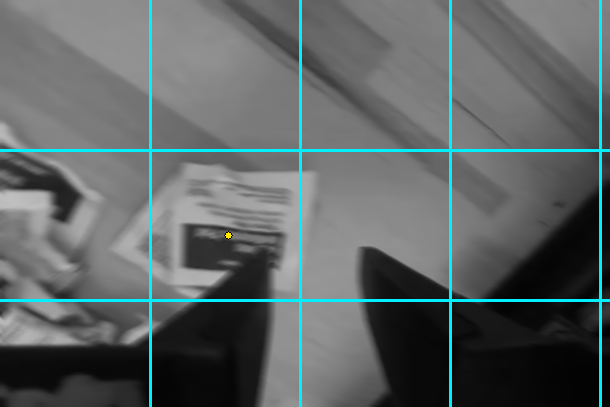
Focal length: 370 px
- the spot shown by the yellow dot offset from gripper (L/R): left 34 millimeters
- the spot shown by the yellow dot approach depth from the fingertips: 31 millimeters
